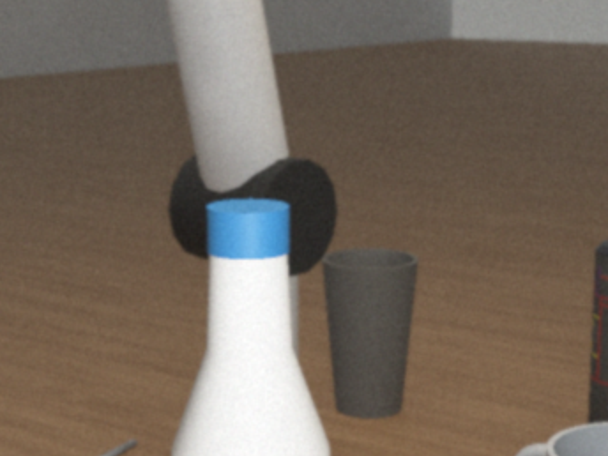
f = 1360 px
am i right that the spot at pixel [363, 412] is further from camera than the spot at pixel [262, 179]
Answer yes or no. -> Yes
am i right that the spot at pixel [11, 271] is further from camera than the cup at [370, 327]
Answer yes or no. -> Yes
am i right that the spot at pixel [349, 227] is further from camera than the spot at pixel [181, 356]
Answer yes or no. -> Yes
am i right that the spot at pixel [509, 437] is further from camera than the spot at pixel [311, 350]
Answer yes or no. -> No
Report the point-to-point distance between the spot at pixel [262, 179] and the cup at [370, 327]. Use a full sentence. -> The cup at [370, 327] lies at a distance from the spot at pixel [262, 179] of about 0.225 m.
